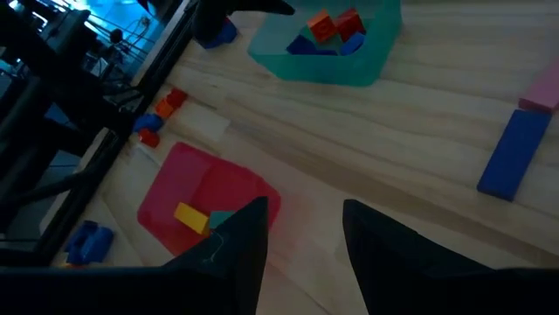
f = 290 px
(1) In a mirror-image copy of this photo, is the blue block located at <525, 130> to the right or left of the orange block located at <320, 23>? Answer in JSON.
Solution: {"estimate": "left"}
(2) If the blue block located at <525, 130> had to be moved to sit on the centre marker, should it go left or right? Answer in JSON.
Solution: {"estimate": "left"}
(3) A rope from the camera is just long enough to reach the red block located at <348, 22>. Would it reach the blue block located at <525, 130> too? Answer in JSON.
Solution: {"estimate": "yes"}
(4) For a loop over y counting up from 0 in top-left-origin pixel coordinates, which is reached first, the blue block located at <525, 130> or the orange block located at <320, 23>? Answer in JSON.
Solution: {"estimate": "the orange block"}
